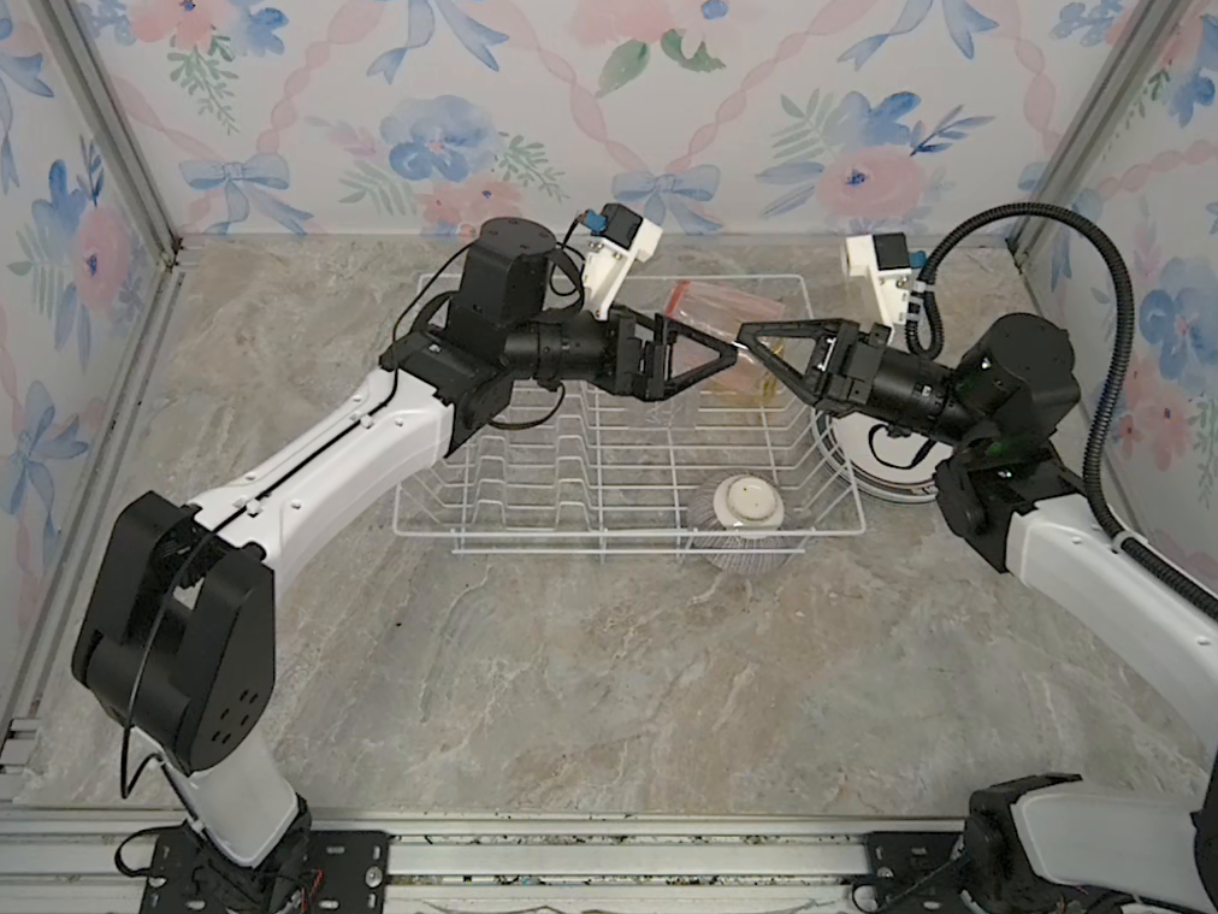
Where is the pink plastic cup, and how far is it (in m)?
(713, 307), 1.166 m
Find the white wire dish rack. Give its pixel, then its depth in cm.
(741, 446), 102.7 cm
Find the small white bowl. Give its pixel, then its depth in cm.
(743, 501), 90.2 cm
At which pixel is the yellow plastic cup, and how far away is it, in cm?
(760, 391), 70.9 cm
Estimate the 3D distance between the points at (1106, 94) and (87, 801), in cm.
129.8
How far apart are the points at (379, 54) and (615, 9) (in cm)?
27.9
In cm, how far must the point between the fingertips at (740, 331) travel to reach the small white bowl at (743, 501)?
25.4
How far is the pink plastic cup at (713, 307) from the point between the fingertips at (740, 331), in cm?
45.4
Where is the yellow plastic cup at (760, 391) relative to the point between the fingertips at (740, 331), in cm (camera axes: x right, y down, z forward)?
1.3, 4.7, -0.9
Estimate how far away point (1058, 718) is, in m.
0.844
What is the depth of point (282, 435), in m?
1.039
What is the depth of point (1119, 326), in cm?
58.8
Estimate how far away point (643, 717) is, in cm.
84.4
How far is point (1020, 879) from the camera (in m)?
0.651
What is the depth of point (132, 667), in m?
0.474
